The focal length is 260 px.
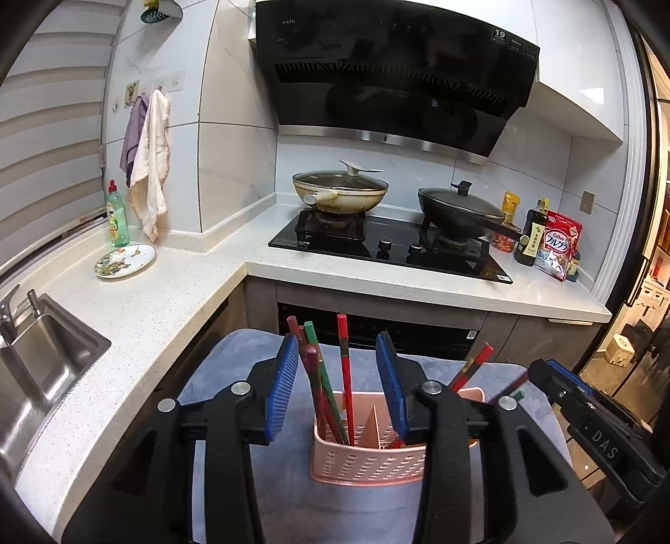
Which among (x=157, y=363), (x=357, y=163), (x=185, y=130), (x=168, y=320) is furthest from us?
(x=357, y=163)

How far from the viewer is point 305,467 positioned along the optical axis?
267 mm

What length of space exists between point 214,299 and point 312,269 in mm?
245

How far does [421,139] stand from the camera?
34.63 inches

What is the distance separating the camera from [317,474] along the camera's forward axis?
24.8cm

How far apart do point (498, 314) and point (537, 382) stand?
1.950ft

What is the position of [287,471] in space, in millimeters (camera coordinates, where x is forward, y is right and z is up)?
(257, -64, -261)

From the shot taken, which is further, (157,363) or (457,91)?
(457,91)

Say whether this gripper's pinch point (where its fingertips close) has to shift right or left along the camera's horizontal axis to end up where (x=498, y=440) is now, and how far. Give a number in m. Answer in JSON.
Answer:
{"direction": "right", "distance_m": 0.050}

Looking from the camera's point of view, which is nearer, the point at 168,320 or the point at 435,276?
the point at 168,320

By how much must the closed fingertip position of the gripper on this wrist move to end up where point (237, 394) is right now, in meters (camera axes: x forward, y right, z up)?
(-0.055, -0.033, -0.007)

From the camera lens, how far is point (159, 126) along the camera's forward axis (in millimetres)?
480

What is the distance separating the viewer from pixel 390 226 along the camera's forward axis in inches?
38.56

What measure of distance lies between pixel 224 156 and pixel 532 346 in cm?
115.3

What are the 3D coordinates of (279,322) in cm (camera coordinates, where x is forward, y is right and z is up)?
(73.6, -16.5, -14.7)

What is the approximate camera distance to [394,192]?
42.14 inches

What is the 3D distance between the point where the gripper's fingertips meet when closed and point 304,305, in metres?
0.56

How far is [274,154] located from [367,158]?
1.340ft

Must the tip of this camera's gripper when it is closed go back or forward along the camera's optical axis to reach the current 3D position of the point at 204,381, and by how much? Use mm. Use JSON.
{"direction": "forward", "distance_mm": 233}

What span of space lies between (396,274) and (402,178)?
0.58 metres

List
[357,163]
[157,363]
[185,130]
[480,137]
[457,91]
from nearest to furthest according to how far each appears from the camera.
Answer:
[157,363]
[185,130]
[457,91]
[480,137]
[357,163]

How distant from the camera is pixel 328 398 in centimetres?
22.5

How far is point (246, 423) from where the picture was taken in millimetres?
67

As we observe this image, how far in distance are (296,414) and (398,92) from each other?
3.178 ft

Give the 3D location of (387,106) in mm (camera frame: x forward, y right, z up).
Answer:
(787, 186, 604)

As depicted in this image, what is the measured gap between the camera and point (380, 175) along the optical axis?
1.04 meters

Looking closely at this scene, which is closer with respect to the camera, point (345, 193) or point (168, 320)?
point (168, 320)
